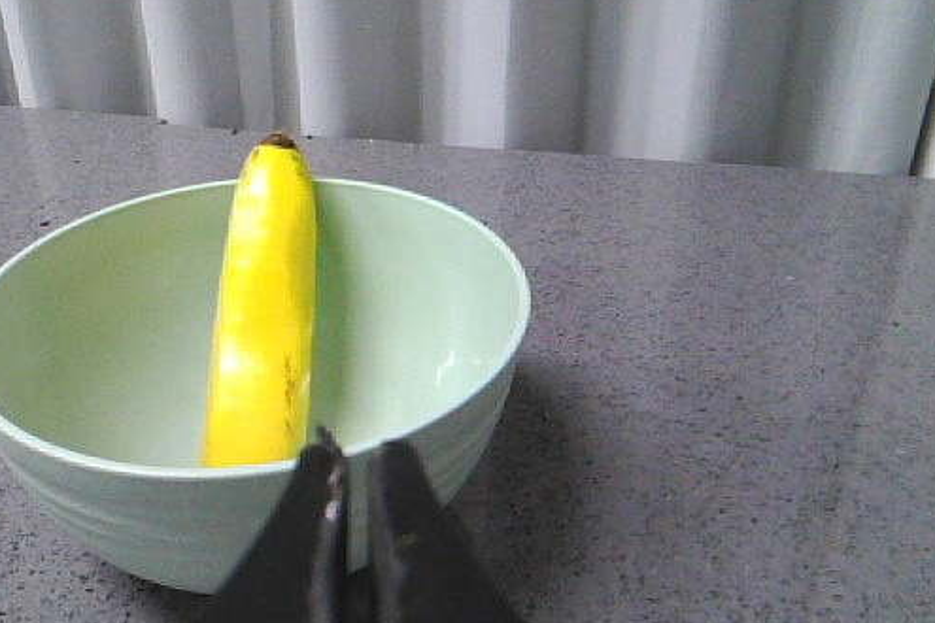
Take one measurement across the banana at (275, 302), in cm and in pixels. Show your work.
Actual size ≈ 3.8 cm
Edges: (220, 298), (314, 306)
Apparent size = sqrt((314 - 220)^2 + (306 - 298)^2) = 94 px
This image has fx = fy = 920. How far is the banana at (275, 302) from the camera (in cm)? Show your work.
Distance = focal length * actual size / apparent size = 920 * 3.8 / 94 = 37.2 cm
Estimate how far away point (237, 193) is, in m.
0.389
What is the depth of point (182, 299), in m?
0.408
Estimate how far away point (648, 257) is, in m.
0.532
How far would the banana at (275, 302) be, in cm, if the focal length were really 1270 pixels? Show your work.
Distance = focal length * actual size / apparent size = 1270 * 3.8 / 94 = 51.3 cm
